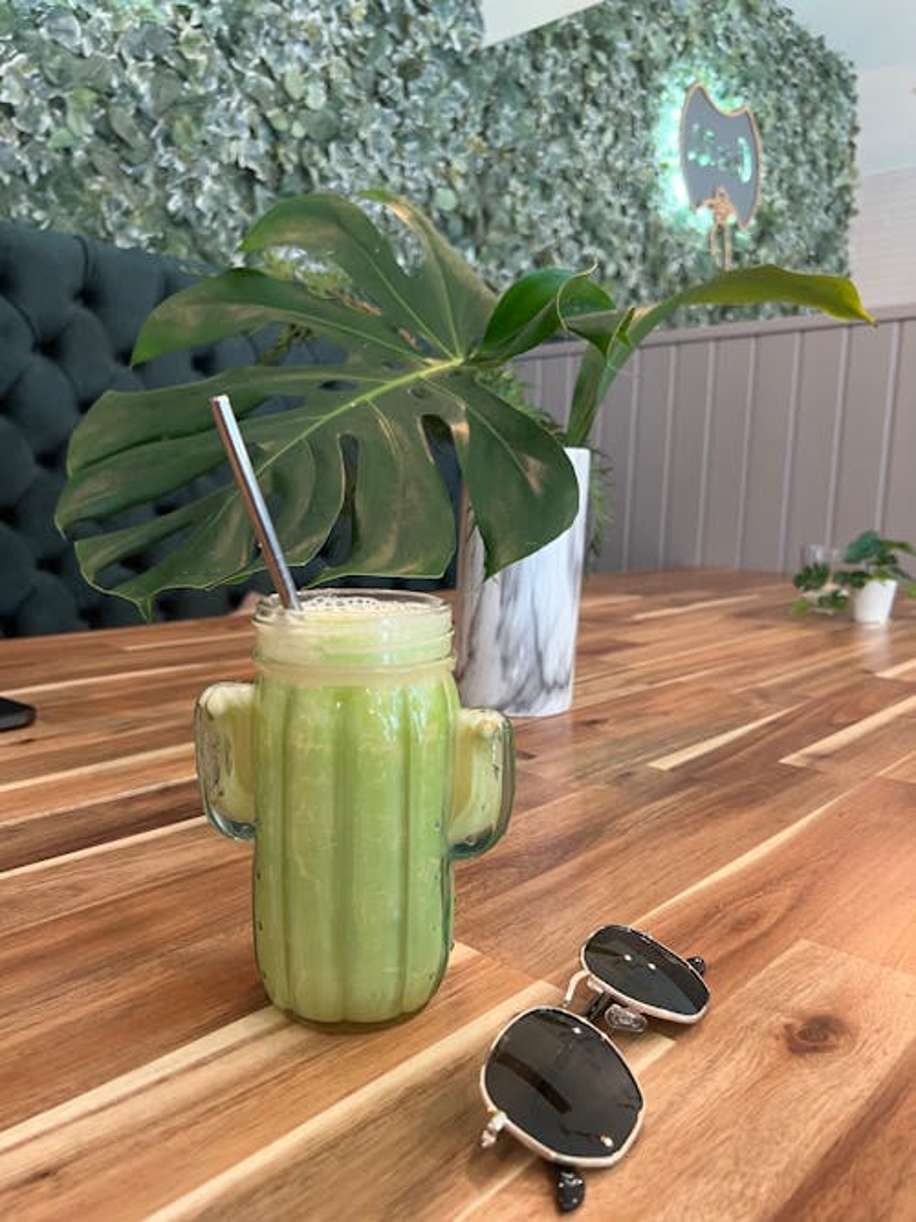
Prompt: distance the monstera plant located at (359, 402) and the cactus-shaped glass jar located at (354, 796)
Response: Approximately 29.7 cm

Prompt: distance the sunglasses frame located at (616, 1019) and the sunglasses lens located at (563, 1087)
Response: Approximately 6.2 cm

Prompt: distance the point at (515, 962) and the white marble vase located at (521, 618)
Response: Approximately 38.0 cm

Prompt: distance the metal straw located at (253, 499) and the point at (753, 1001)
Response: Approximately 24.4 cm

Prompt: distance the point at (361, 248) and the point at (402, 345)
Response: Approximately 5.5 cm

